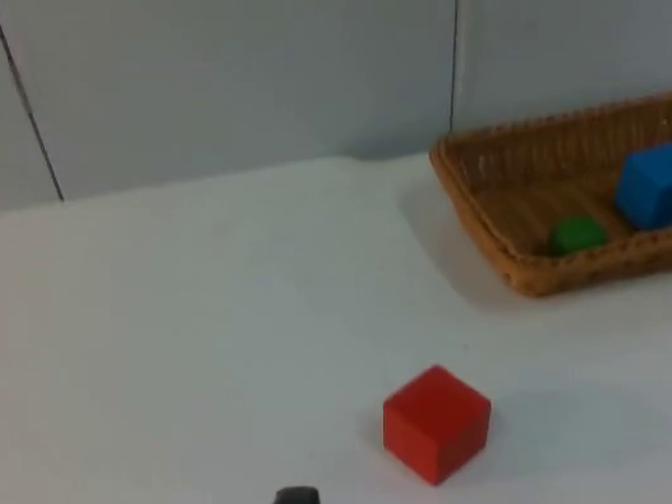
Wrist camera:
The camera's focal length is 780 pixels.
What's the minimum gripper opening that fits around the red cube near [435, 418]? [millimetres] Close to 64 millimetres.
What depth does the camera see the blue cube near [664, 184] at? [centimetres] 61.6 centimetres from the camera.
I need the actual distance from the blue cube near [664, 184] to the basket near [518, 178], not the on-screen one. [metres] Somewhere around 0.134 metres.
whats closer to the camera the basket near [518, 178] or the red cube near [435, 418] Looks like the red cube.
